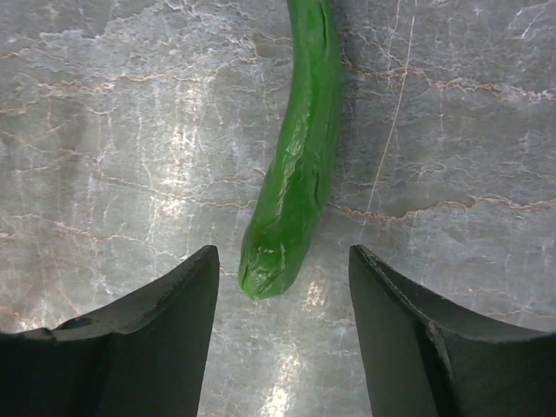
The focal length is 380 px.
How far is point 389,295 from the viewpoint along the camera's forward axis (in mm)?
91

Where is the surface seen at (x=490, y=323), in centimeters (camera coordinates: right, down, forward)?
(4.2, 2.3, 7.2)

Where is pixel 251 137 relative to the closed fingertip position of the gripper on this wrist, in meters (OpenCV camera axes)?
(-0.014, -0.049, 0.020)

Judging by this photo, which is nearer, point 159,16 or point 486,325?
point 486,325

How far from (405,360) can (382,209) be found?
0.10 meters

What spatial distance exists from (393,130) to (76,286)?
18.3 cm

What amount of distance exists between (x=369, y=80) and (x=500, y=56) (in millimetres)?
52

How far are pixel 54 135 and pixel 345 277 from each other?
0.513 feet

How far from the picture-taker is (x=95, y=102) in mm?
174

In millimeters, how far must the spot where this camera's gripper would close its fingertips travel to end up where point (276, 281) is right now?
15

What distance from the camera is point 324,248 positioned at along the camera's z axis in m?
0.18

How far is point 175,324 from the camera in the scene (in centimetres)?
9.0

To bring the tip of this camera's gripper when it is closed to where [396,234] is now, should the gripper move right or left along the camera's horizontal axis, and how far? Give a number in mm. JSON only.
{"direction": "right", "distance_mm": 53}

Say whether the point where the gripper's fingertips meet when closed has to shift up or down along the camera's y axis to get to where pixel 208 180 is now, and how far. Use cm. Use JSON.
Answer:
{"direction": "up", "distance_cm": 3.1}

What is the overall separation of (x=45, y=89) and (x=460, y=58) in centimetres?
18.3

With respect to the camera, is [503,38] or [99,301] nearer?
[503,38]

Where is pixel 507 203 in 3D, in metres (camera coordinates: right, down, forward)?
(0.102, -0.002, 0.163)

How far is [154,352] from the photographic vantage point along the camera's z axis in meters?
0.08

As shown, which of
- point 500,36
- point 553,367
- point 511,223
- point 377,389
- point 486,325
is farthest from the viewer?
point 511,223

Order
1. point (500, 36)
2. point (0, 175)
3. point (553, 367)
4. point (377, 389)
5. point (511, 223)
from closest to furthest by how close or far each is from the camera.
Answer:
point (553, 367)
point (377, 389)
point (500, 36)
point (511, 223)
point (0, 175)

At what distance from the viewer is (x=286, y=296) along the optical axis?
0.628ft

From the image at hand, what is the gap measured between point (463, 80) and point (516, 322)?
0.392ft

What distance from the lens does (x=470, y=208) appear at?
16.6cm

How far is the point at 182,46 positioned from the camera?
16.2 cm

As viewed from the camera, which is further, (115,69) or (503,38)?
(115,69)

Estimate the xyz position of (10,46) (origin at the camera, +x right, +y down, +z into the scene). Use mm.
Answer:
(-120, -73, 171)

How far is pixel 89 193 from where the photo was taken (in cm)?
18.9
